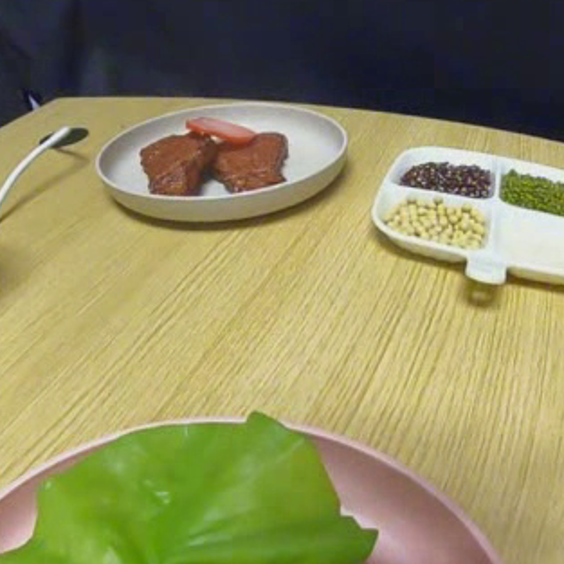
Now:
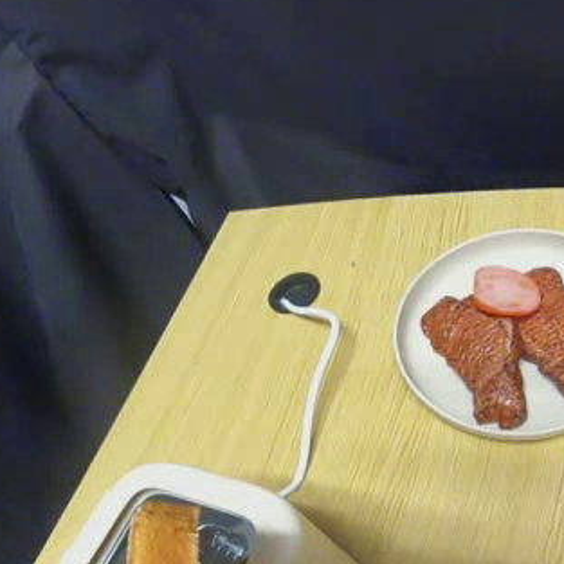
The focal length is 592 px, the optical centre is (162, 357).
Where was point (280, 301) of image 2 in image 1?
[48, 141]
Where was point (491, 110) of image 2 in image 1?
[313, 53]
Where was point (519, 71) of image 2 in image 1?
[345, 18]
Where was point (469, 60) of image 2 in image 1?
[304, 5]
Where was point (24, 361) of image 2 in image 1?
out of view
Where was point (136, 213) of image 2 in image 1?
out of view
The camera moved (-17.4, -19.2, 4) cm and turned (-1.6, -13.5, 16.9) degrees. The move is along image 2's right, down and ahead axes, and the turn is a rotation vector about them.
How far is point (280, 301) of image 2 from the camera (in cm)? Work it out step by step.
Same point in image 1: (48, 141)
Lens distortion: too large to triangulate
Depth by eye: about 56.8 cm
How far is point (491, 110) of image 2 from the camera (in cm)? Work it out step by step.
Same point in image 1: (313, 53)
Lens distortion: too large to triangulate
Depth by eye: about 52.9 cm
